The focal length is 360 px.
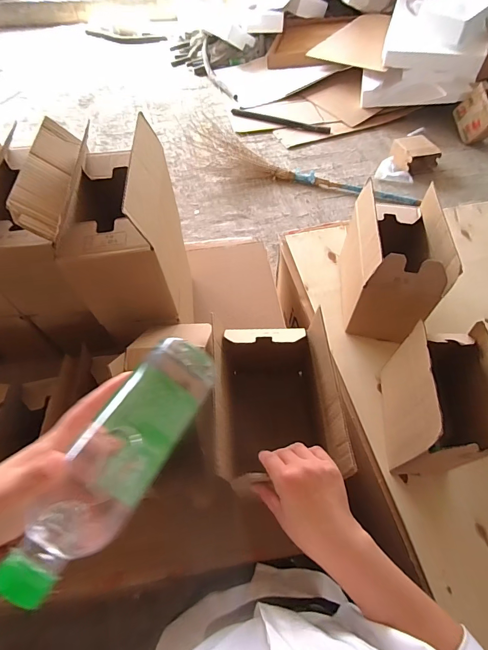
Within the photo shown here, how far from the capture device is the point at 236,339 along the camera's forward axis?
20.49 inches

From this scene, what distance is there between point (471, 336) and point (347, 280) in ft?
0.980

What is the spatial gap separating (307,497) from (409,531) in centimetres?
32.2

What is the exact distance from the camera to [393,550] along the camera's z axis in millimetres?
569

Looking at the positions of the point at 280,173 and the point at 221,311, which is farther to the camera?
the point at 280,173

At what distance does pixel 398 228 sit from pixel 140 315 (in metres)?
0.520

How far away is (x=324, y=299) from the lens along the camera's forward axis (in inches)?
32.32

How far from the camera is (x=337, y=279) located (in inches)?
33.14

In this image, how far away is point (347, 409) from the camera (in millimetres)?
682

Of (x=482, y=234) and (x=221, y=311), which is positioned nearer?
(x=221, y=311)

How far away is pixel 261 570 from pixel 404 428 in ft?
1.016

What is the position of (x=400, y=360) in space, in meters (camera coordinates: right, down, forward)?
(0.275, 0.063, 0.629)

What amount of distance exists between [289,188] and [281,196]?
10.3 centimetres

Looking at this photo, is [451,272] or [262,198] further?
[262,198]

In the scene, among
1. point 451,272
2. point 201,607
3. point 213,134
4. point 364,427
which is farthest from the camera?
point 213,134

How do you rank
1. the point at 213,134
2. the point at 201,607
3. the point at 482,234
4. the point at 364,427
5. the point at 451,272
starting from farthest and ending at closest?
1. the point at 213,134
2. the point at 482,234
3. the point at 364,427
4. the point at 451,272
5. the point at 201,607

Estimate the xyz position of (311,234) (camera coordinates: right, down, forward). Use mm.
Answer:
(176, -236, 939)

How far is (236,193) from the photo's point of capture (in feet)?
7.937

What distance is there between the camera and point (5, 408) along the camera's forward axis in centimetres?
50.4

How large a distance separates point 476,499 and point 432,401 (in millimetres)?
237

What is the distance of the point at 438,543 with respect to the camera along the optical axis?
55.1 centimetres

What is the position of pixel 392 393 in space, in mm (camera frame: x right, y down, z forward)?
(269, 123, 646)

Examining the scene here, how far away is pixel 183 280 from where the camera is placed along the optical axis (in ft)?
2.591
